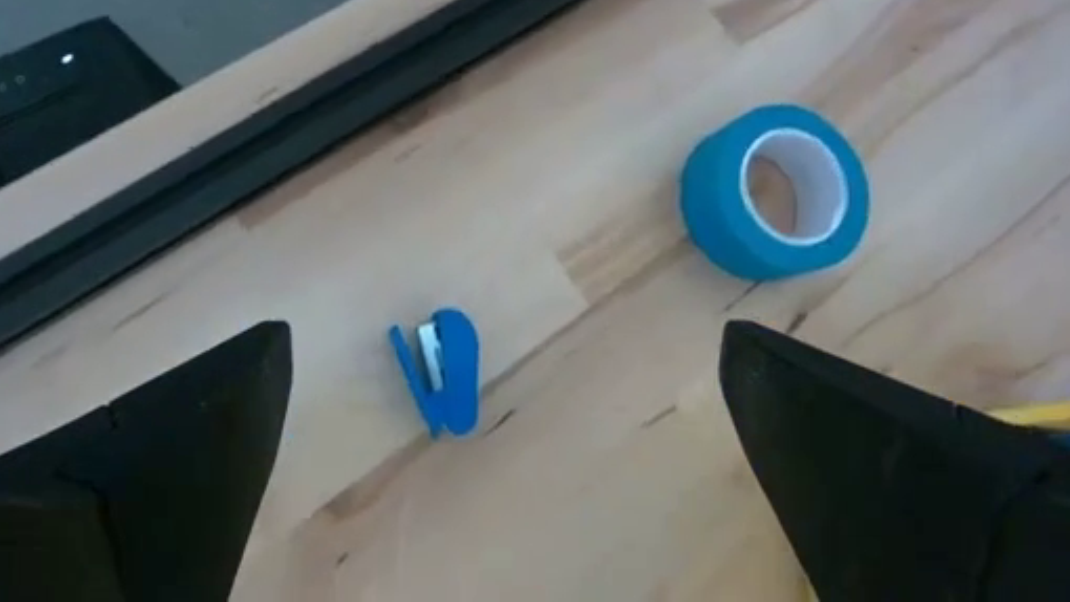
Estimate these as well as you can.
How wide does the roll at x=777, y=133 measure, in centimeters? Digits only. 7
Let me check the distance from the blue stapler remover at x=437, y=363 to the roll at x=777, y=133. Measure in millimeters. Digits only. 145
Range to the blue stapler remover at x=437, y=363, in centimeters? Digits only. 21
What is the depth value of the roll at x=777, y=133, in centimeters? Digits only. 24
